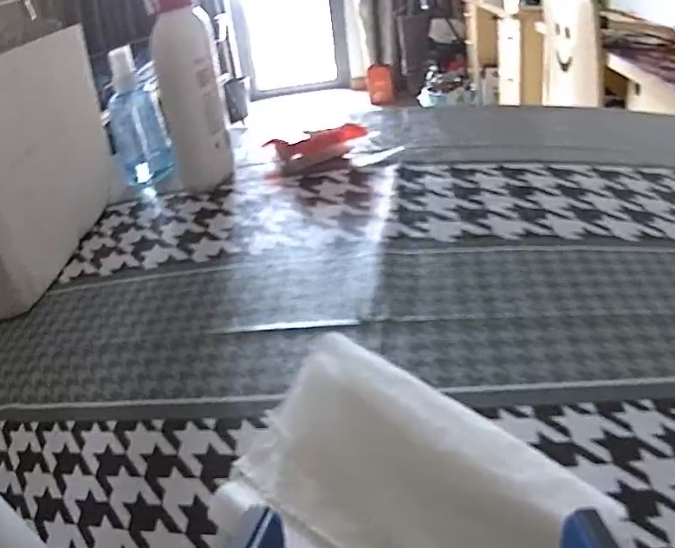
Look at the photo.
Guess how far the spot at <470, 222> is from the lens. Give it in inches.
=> about 11.8 inches
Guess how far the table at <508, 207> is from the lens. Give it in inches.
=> about 12.3 inches
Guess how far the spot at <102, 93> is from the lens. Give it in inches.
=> about 109.0 inches
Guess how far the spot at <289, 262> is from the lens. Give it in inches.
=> about 11.4 inches
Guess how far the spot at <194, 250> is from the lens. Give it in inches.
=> about 12.7 inches
